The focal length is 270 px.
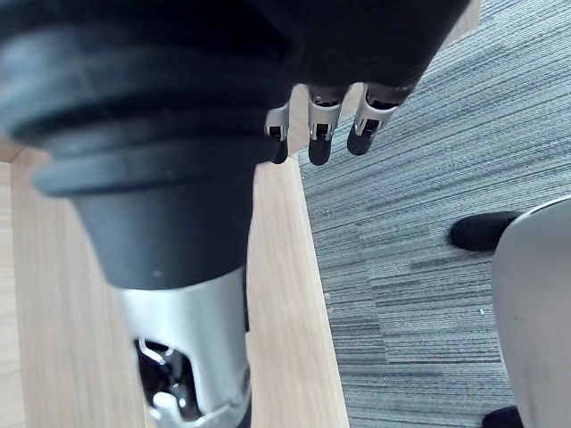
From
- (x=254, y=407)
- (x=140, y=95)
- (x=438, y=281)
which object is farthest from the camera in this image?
(x=254, y=407)

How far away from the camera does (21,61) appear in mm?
43

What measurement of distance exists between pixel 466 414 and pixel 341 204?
488mm

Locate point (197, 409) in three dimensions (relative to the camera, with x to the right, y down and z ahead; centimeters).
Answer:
(-1.9, 4.4, 6.4)

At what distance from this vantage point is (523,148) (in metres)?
0.487

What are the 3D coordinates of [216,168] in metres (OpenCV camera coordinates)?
(-0.013, -0.012, 0.057)

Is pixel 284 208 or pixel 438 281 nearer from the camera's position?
pixel 438 281

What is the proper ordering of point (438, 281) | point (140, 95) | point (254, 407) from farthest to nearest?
point (254, 407) → point (438, 281) → point (140, 95)

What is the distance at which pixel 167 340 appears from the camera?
0.197 feet

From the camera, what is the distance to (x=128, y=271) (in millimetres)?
58

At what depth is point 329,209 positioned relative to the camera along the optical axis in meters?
0.685

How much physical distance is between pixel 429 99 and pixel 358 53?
635 mm

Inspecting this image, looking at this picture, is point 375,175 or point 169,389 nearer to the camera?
point 169,389

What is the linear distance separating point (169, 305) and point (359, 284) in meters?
0.625

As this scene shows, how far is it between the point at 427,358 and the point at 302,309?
0.899ft

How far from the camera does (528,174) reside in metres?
0.481

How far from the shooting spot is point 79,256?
397mm

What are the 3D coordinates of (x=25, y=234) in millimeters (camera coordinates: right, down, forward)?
(-445, 19, 471)

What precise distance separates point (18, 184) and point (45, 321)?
25.2 centimetres

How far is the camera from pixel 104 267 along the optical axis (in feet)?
0.204

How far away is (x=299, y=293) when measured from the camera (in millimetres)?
641

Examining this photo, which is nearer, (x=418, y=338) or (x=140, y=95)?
(x=140, y=95)

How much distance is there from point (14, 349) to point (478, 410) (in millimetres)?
828
